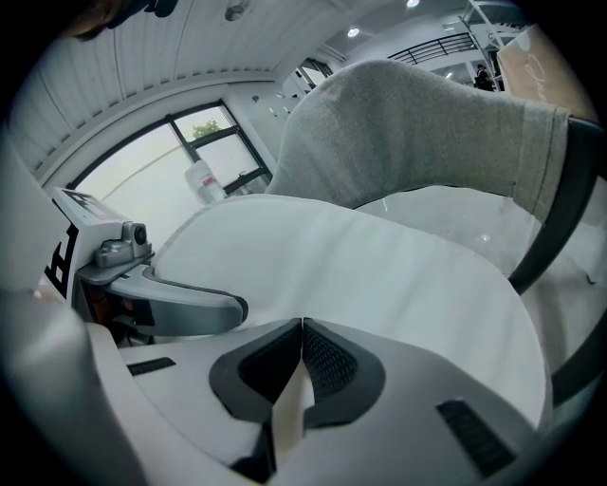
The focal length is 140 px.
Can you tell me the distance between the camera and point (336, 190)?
28.2 centimetres

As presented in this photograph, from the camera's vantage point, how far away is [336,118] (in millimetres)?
213

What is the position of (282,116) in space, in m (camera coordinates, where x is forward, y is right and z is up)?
(1.520, -0.282, 1.768)

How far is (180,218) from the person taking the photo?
1.504 m

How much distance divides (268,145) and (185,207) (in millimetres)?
1443

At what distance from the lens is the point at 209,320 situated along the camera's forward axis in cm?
7.9

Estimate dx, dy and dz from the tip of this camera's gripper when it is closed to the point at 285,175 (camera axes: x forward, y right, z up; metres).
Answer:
(0.180, -0.032, 0.208)

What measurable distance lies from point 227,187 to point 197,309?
2218 millimetres

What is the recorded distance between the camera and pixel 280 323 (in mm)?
99

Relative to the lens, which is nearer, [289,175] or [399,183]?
[399,183]

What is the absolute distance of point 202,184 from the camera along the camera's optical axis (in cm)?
113.4

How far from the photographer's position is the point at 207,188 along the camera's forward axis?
1.167 metres

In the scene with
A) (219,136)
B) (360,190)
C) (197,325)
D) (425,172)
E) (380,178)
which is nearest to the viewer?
(197,325)

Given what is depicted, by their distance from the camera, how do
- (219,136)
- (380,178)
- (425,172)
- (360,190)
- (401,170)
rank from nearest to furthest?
(425,172) < (401,170) < (380,178) < (360,190) < (219,136)

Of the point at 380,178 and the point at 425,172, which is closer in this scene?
the point at 425,172

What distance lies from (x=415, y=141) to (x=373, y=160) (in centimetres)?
8.1

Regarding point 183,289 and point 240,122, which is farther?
point 240,122

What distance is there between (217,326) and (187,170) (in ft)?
5.388

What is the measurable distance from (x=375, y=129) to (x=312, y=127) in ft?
0.404

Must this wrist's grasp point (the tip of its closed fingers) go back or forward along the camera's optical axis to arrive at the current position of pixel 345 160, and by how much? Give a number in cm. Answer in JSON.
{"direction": "forward", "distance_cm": 14.2}

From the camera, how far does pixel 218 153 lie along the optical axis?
5.528ft

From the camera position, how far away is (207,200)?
1220mm

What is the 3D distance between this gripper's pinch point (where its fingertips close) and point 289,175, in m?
0.275

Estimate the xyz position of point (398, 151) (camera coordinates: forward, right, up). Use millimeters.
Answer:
(185, 159, 160)

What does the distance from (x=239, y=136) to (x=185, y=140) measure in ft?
2.714

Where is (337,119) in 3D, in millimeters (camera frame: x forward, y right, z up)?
(213, 64, 242)

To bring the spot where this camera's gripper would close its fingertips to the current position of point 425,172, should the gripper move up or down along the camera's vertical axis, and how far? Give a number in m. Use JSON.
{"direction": "up", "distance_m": 0.175}
